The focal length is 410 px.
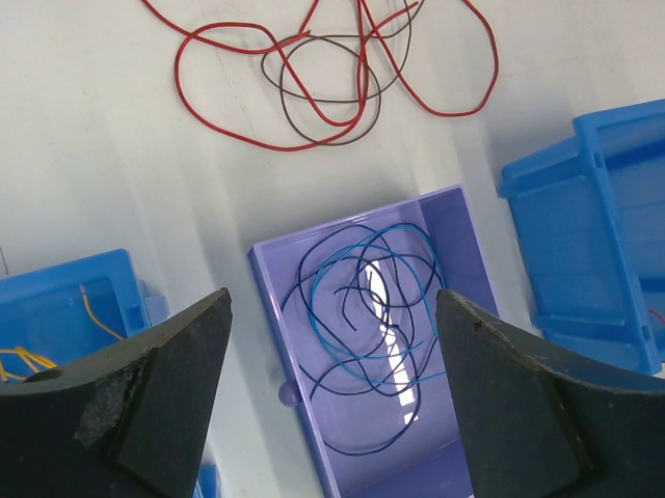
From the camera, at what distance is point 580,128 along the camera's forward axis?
306mm

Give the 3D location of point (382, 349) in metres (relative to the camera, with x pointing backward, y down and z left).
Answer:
(-0.356, 0.085, -0.041)

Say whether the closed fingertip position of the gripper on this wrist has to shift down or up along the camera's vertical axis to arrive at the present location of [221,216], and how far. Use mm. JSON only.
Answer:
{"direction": "up", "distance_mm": 47}

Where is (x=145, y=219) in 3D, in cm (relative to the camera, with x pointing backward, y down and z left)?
(-31.3, -2.5, 14.7)

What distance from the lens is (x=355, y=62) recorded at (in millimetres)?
376

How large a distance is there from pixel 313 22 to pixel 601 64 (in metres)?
0.34

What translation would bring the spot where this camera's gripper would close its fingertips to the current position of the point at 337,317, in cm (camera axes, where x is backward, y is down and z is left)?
(-19.7, 3.8, -0.3)

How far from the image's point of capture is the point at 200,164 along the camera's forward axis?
1.077ft

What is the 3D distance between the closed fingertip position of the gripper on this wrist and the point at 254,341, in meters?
0.20

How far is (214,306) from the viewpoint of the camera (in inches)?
5.10

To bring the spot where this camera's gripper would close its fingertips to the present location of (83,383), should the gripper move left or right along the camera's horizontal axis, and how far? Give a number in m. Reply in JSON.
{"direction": "left", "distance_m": 0.041}

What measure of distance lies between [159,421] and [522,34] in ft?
1.65

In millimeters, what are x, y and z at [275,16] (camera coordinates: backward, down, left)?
(-357, -210, 53)

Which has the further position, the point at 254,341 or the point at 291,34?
the point at 291,34

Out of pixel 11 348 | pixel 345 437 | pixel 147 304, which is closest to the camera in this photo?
pixel 147 304

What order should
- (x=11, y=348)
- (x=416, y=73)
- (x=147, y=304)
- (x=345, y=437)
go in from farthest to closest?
(x=416, y=73) > (x=345, y=437) > (x=11, y=348) > (x=147, y=304)

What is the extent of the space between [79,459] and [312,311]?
0.27m

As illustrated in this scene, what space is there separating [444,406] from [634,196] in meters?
0.30

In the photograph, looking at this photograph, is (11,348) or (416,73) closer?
(11,348)

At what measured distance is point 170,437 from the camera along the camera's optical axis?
0.10 m

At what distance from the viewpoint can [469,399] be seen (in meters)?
0.11

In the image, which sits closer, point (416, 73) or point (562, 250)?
point (562, 250)

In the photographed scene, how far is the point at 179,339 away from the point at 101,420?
0.109 feet

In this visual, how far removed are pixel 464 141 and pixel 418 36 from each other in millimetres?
113

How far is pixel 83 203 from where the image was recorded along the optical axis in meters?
0.30

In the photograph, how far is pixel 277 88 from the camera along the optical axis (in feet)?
1.16

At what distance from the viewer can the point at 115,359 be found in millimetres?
85
